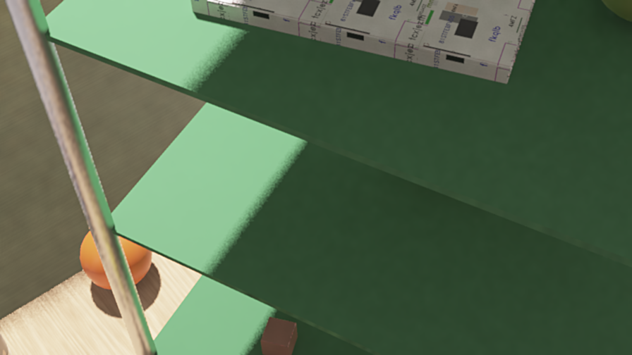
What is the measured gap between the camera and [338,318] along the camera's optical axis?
0.68 m

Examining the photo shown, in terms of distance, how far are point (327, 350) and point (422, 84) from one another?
430 mm

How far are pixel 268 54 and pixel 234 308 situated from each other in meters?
0.43

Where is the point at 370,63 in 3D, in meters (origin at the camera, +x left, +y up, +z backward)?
(-0.033, 0.070, -0.548)

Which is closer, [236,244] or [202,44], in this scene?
[202,44]

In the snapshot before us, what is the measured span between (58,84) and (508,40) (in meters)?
0.30

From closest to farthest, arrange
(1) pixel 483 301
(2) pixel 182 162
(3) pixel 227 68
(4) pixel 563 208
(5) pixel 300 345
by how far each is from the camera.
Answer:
(4) pixel 563 208 → (3) pixel 227 68 → (1) pixel 483 301 → (2) pixel 182 162 → (5) pixel 300 345

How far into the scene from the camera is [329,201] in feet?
2.46

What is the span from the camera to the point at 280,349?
877 mm

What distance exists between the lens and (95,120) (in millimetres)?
1204

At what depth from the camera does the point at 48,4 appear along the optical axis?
1.04 metres

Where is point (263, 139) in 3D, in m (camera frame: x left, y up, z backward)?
(0.047, 0.034, -0.796)

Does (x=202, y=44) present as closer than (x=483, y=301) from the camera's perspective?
Yes

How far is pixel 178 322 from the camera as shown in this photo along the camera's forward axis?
92.2 cm

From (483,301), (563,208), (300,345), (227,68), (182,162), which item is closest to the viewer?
(563,208)

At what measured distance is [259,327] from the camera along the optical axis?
36.02 inches

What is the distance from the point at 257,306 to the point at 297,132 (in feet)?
1.47

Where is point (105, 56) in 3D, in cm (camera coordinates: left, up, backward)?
(13.1, 7.5, -55.9)

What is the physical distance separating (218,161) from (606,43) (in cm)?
35.5

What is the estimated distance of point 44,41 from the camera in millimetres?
577

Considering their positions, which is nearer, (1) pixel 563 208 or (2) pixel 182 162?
(1) pixel 563 208

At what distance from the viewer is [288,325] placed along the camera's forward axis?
88.3 centimetres

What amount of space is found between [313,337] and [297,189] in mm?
212
